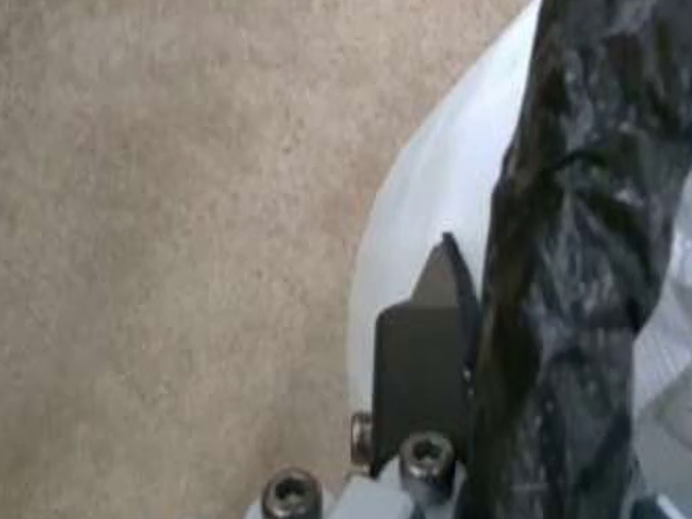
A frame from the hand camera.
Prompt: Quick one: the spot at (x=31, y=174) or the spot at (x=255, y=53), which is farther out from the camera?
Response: The spot at (x=255, y=53) sits farther back.

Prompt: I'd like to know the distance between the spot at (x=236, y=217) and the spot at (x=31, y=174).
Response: Somewhere around 5.4 inches.

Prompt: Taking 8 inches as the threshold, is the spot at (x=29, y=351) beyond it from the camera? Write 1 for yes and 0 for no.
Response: 1

